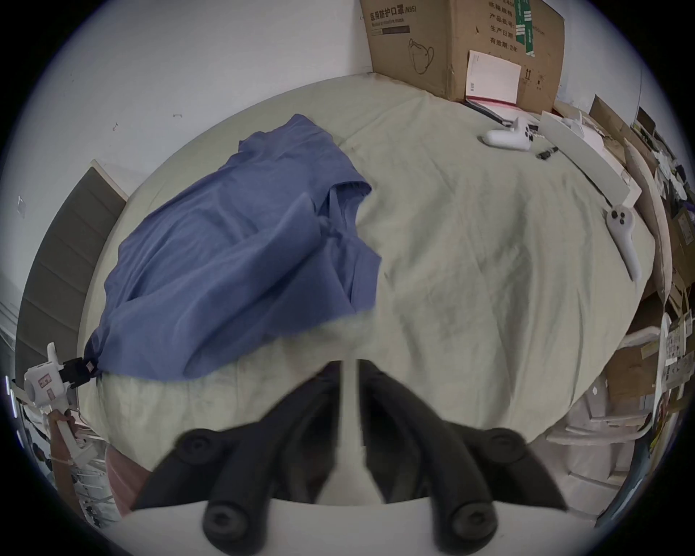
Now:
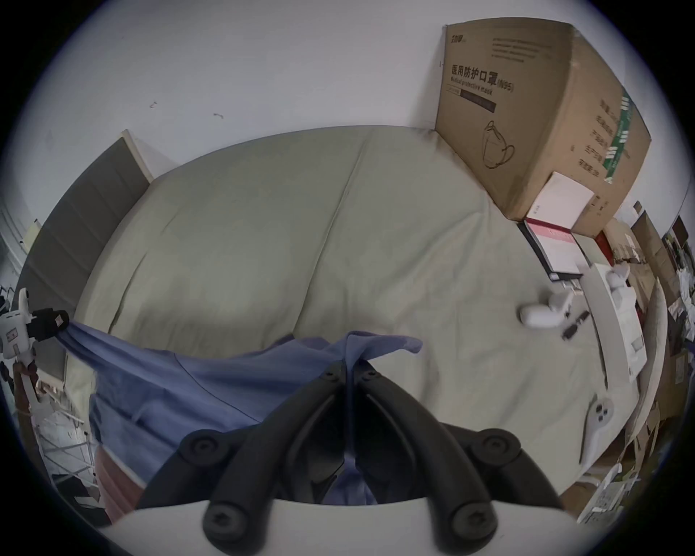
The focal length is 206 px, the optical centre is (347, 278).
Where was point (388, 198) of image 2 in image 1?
[338, 106]
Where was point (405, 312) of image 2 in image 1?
[372, 147]
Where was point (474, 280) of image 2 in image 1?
[428, 125]
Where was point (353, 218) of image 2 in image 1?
[312, 121]
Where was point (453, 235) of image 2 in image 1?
[400, 109]
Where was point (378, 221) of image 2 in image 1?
[333, 117]
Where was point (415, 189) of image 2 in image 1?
[361, 98]
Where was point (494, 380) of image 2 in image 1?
[482, 174]
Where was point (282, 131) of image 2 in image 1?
[237, 110]
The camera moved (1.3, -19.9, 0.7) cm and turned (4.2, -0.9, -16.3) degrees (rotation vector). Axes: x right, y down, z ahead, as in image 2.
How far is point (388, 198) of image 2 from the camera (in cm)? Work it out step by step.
Same point in image 1: (338, 106)
Lens distortion: too large to triangulate
Estimated depth ≈ 39.2 cm
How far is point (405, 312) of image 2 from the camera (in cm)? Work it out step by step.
Same point in image 1: (372, 147)
Lens distortion: too large to triangulate
Estimated depth ≈ 26.5 cm
